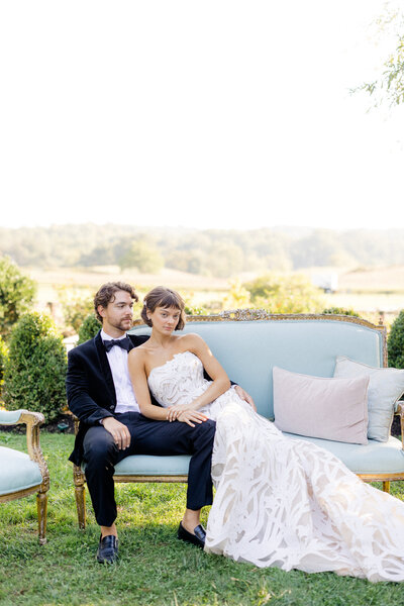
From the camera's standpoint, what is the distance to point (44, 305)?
34.6 feet

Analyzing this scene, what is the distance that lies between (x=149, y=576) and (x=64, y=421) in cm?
311

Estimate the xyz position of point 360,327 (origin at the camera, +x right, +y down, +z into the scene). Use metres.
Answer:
(1.07, 0.17, 3.77)

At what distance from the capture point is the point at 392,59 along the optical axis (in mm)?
5383

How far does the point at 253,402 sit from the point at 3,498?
59.3 inches

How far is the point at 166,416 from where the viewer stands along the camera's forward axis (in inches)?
124

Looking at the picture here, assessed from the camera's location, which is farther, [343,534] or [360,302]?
[360,302]

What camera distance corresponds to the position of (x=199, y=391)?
332 cm

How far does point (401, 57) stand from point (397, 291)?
24.4 m

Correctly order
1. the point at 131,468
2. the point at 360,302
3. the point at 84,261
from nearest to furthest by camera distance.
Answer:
the point at 131,468, the point at 360,302, the point at 84,261

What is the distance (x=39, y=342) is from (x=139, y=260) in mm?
27578

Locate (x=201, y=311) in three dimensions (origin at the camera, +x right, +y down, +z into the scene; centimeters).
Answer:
(0, 8, 512)

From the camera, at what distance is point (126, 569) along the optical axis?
8.86 feet

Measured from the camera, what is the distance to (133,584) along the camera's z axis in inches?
100

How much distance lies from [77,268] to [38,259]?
7.18ft

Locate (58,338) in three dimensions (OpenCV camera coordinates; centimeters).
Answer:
(-139, 35, 539)

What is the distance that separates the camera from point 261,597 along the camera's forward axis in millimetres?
2363

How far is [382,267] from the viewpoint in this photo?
111 feet

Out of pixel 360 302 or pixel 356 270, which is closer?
pixel 360 302

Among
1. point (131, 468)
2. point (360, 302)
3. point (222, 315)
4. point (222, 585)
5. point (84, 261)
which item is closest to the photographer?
point (222, 585)

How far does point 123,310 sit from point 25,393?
2.42 meters

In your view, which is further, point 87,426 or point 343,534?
point 87,426

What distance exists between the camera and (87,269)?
32.6 metres
